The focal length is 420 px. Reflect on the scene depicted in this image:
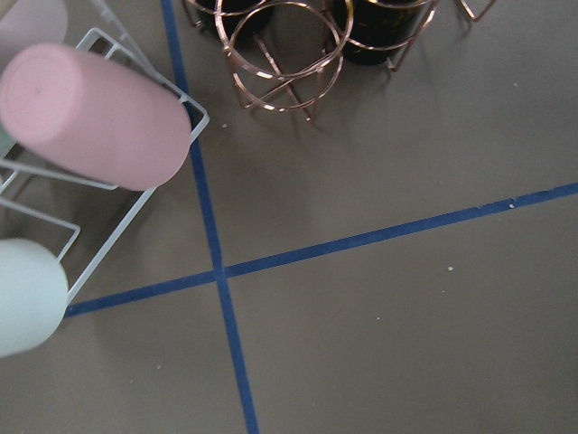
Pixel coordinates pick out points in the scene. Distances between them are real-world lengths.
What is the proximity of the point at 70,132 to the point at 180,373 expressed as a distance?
0.23 m

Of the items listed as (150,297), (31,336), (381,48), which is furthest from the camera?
(150,297)

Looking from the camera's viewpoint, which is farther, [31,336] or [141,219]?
[141,219]

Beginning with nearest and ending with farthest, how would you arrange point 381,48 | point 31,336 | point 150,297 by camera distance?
point 31,336 → point 381,48 → point 150,297

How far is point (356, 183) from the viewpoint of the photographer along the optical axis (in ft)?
1.23

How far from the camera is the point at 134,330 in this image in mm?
365

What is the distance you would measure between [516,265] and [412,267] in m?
0.09

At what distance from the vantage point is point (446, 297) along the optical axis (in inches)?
14.46

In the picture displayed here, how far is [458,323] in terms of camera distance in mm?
366

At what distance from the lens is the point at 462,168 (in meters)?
0.38

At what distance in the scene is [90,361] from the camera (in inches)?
14.30

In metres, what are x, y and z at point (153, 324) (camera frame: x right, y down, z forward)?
(-0.119, 0.091, 0.366)

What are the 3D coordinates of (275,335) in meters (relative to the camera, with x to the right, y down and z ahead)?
(-0.013, 0.101, 0.365)

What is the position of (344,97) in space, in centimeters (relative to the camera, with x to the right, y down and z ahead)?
(5.0, -11.1, 38.0)

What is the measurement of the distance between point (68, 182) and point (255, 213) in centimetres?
16.9

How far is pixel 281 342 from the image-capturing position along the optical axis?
1.195 ft

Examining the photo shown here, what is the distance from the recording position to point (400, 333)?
365 millimetres

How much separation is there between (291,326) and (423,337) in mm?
115

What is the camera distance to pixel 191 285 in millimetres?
368

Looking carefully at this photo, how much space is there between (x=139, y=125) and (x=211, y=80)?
0.14 metres

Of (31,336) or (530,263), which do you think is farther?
(530,263)

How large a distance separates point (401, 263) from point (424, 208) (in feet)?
0.17

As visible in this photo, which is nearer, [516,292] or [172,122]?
[172,122]
